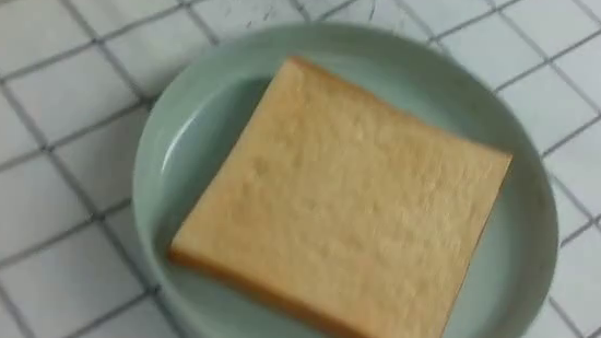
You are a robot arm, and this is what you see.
Any idea how far the plate at (190, 138) is from the point at (72, 83)?
Answer: 0.060 meters
Tell me whether the point at (455, 60) is closer to the camera than the point at (338, 222). Yes or no?
Answer: No
What distance separates the point at (467, 115) from the camera?
Answer: 0.474 meters
Can you tell if the plate at (190, 138) is more than 0.2 meters away from the camera? Yes or no?
Answer: Yes
depth from camera for the point at (72, 83)
Answer: 0.451 meters
How far away from the viewer does the point at (354, 277) sit?
Answer: 0.384 meters
